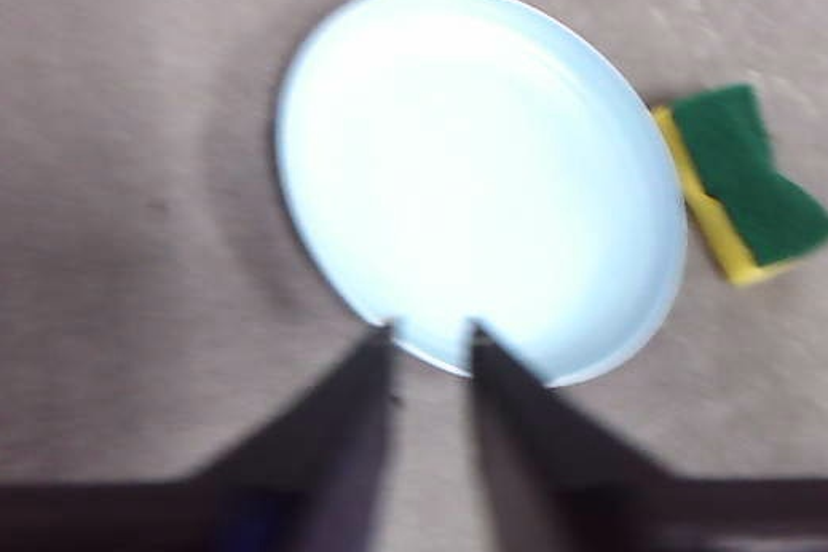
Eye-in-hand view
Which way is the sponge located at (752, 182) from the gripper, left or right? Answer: My answer: right.
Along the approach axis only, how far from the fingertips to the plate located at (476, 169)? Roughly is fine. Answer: It's 23 centimetres.
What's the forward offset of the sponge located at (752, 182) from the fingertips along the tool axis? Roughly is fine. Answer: It's 25 centimetres.
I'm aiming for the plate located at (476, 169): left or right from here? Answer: Right, judging by the image.
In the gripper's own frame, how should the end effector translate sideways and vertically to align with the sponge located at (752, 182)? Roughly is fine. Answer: You'd move 17 centimetres to the right and 6 centimetres down.
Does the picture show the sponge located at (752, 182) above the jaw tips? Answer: Yes.
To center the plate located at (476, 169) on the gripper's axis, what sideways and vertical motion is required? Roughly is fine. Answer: The alignment correction needed for the plate located at (476, 169) in the end effector's frame is 2 centimetres to the right and 4 centimetres down.
